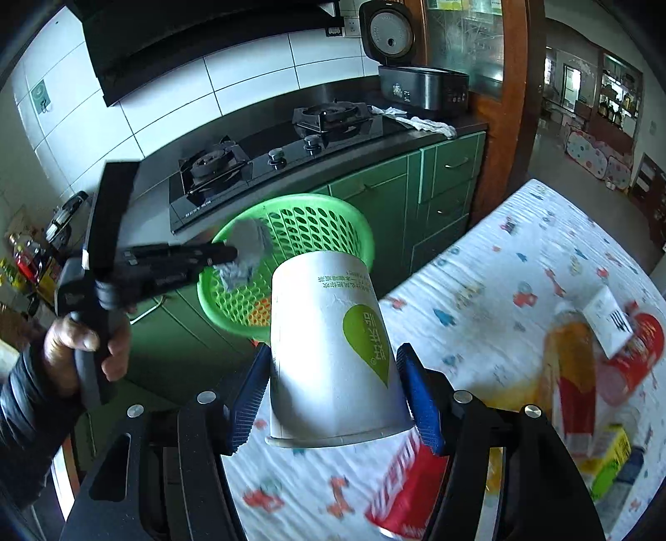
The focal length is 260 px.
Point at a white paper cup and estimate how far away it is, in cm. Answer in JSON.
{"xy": [329, 350], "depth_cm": 9.3}
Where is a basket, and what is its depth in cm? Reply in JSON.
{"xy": [333, 217], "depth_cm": 42.2}
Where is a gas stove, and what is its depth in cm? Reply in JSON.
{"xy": [275, 162], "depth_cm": 59.6}
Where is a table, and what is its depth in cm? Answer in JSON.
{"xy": [500, 266], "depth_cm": 29.7}
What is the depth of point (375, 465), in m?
0.190
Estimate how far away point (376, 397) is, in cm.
8.5
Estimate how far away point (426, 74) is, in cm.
55.8
